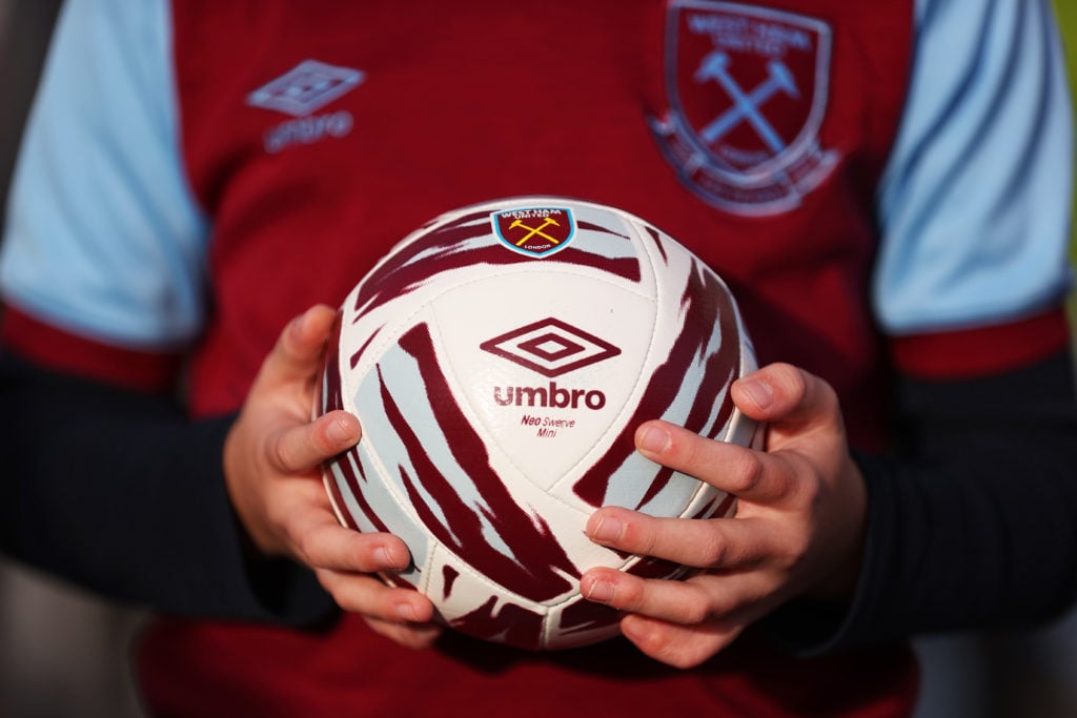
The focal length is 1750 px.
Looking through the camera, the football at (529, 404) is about 57.1 centimeters away.
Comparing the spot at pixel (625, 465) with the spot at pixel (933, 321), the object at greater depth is the spot at pixel (933, 321).
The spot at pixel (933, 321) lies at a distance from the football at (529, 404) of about 24.0 centimeters.
